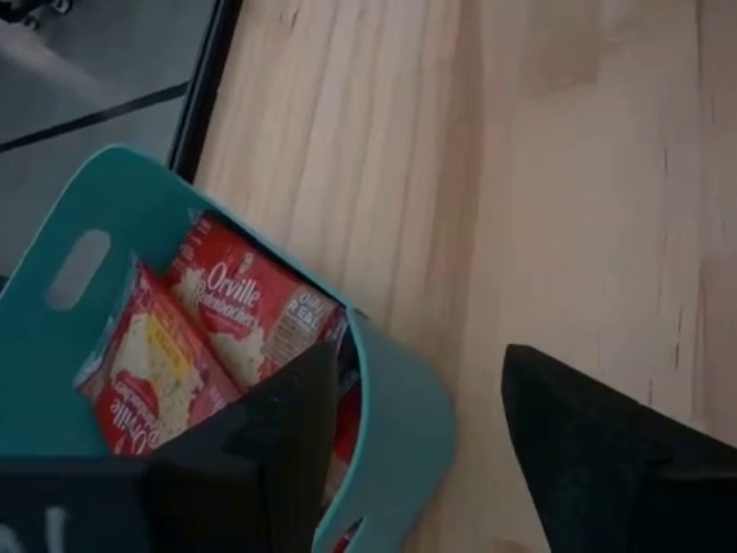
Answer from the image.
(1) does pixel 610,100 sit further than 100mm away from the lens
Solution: yep
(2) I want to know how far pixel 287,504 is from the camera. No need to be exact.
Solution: 67mm
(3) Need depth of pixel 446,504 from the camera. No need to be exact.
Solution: 238mm
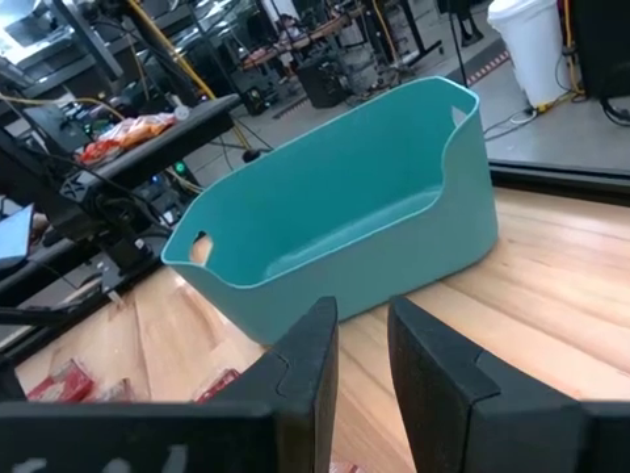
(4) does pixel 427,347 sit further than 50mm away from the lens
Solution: yep
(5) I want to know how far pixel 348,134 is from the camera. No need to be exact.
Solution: 450mm
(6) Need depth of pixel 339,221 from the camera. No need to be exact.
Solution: 498mm
